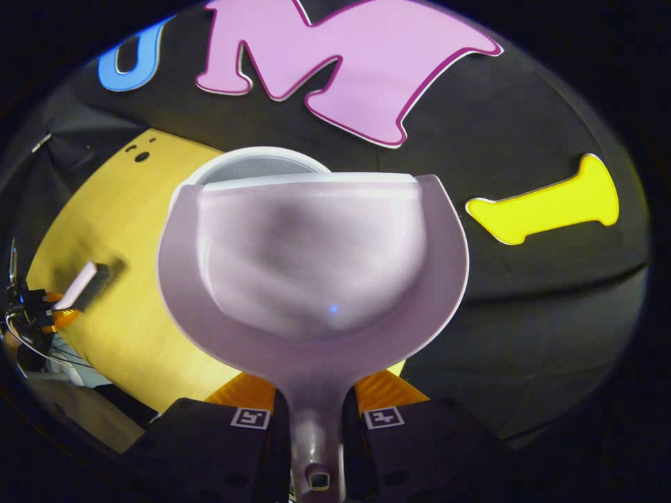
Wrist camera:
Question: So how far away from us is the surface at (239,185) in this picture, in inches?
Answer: 6.3 inches

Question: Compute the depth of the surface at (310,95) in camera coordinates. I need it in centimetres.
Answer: 24.1 centimetres

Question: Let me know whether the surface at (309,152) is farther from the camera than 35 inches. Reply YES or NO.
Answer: NO

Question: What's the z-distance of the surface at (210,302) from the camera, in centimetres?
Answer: 14.0 centimetres

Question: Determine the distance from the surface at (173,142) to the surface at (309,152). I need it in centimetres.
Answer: 53.4 centimetres

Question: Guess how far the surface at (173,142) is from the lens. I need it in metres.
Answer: 0.512 metres

